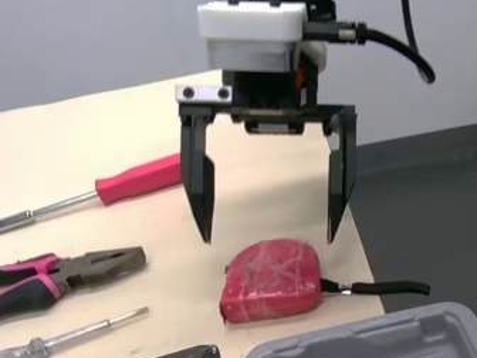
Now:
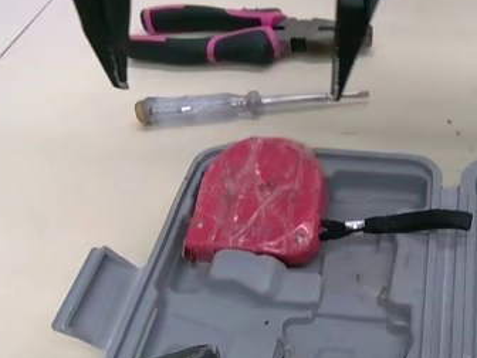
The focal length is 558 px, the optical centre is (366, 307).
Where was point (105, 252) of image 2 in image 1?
out of view
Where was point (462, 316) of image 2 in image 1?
out of view
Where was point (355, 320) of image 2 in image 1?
out of view
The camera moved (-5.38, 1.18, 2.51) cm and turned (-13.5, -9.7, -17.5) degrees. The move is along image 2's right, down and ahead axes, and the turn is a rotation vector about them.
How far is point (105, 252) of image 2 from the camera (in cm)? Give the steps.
Same point in image 1: out of view, so can't triangulate
Depth by eye ≈ 21.8 cm
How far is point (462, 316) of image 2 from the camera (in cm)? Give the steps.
Same point in image 1: out of view, so can't triangulate
Depth by eye ≈ 21.1 cm
